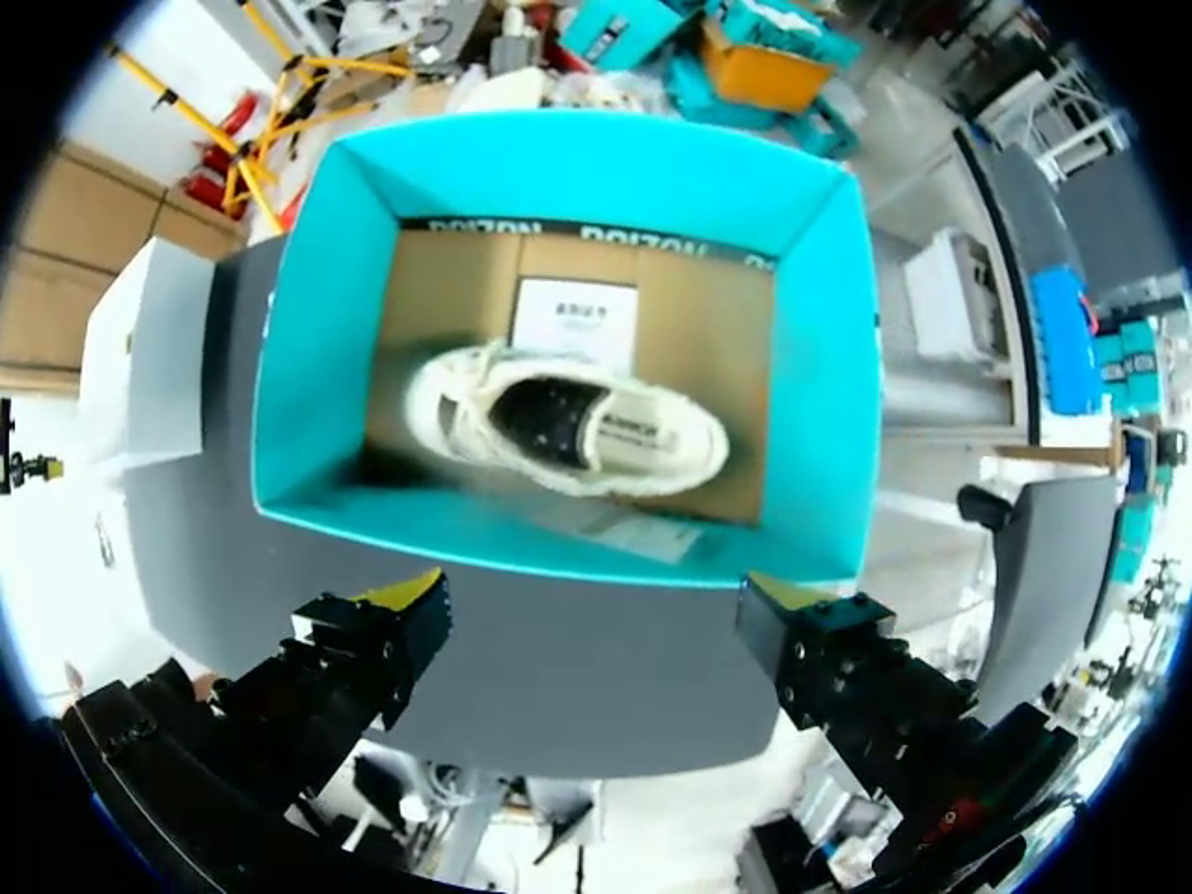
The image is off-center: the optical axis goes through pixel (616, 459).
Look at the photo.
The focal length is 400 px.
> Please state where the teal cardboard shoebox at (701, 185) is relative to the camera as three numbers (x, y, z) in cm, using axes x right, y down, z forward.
8.0, -19.8, 25.2
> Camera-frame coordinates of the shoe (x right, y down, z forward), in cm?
-0.8, -0.9, 28.3
